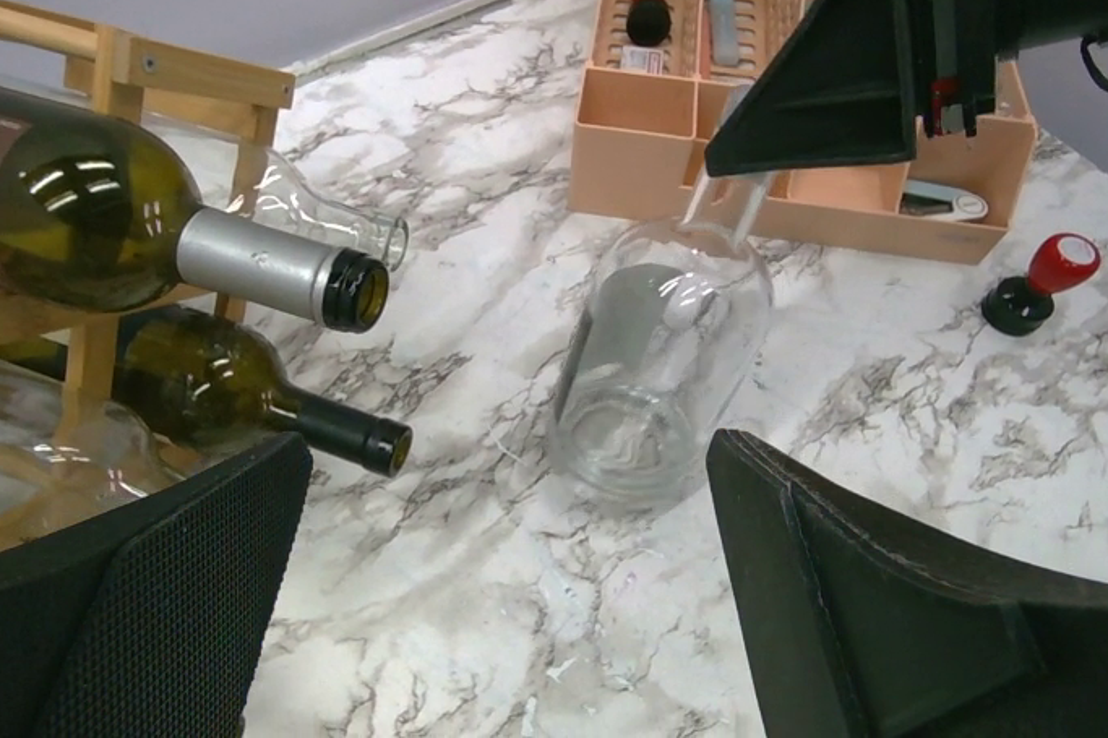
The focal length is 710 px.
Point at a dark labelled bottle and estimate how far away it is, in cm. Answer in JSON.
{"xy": [12, 185], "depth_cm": 22.9}
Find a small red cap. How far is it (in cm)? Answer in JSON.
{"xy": [1068, 258], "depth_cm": 45.5}
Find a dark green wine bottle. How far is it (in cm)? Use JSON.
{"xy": [203, 385], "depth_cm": 36.3}
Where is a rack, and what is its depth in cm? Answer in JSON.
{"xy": [137, 73], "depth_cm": 29.6}
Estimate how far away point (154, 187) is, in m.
0.248
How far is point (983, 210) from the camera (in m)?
0.535
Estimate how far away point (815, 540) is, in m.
0.096
